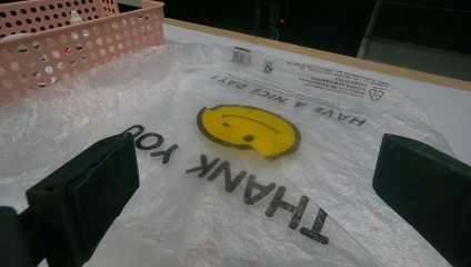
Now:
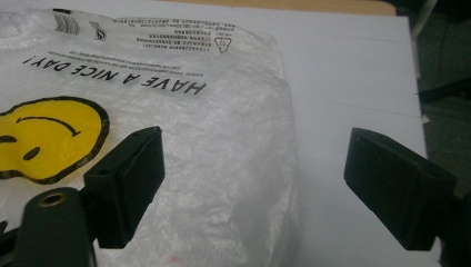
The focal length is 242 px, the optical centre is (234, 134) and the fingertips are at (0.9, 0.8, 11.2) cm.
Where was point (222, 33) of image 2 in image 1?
[377, 87]
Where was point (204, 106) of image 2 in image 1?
[370, 135]
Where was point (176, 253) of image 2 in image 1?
[375, 224]
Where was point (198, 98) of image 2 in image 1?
[362, 128]
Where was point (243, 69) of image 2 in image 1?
[396, 115]
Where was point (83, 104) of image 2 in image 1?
[271, 114]
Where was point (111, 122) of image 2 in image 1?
[300, 131]
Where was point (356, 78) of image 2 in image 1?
out of view
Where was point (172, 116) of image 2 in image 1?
[345, 136]
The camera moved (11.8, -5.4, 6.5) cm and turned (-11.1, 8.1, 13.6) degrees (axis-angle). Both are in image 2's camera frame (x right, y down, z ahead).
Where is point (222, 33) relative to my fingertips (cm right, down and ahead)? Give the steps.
Same point in image 1: (377, 87)
Lens distortion: small
With the camera's turn undone = (377, 87) rotated by (11.1, -8.1, -13.6) degrees = (322, 12)
Shift in x = 322 − 222 = 100 px
Pixels from centre = 322 − 234 = 88 px
Depth = (focal length × move right − pixels from centre × move ahead) ÷ shift = (242 × 11.8 − 88 × 6.5) ÷ 100 = (2855.6 − 572) ÷ 100 = 2283.6 ÷ 100 = 22.8 cm
Right of the camera = (x − centre x) × depth ÷ focal length = (222 − 234) × 22.8 ÷ 242 = -1.1 cm
Down from the camera = (y − centre y) × depth ÷ focal length = (33 − 134) × 22.8 ÷ 242 = -9.5 cm
From the fingertips = (right, down, depth) − fingertips = (-1.1, -9.5, 22.8) − (0.9, 0.8, 11.2) = (-2.0, -10.3, 11.6) cm
Between the fingers? no
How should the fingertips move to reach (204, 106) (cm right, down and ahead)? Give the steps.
Same point in image 1: (370, 135)
Lens distortion: small
With the camera's turn undone = (370, 135) rotated by (11.1, -8.1, -13.6) degrees = (323, 62)
Shift in x = 323 − 204 = 119 px
Pixels from centre = 323 − 234 = 89 px
Depth = (focal length × move right − pixels from centre × move ahead) ÷ shift = (242 × 11.8 − 89 × 6.5) ÷ 119 = (2855.6 − 578.5) ÷ 119 = 2277.1 ÷ 119 = 19.1 cm
Right of the camera = (x − centre x) × depth ÷ focal length = (204 − 234) × 19.1 ÷ 242 = -2.4 cm
Down from the camera = (y − centre y) × depth ÷ focal length = (106 − 134) × 19.1 ÷ 242 = -2.2 cm
From the fingertips = (right, down, depth) − fingertips = (-2.4, -2.2, 19.1) − (0.9, 0.8, 11.2) = (-3.3, -3.0, 7.9) cm
Between the fingers? no
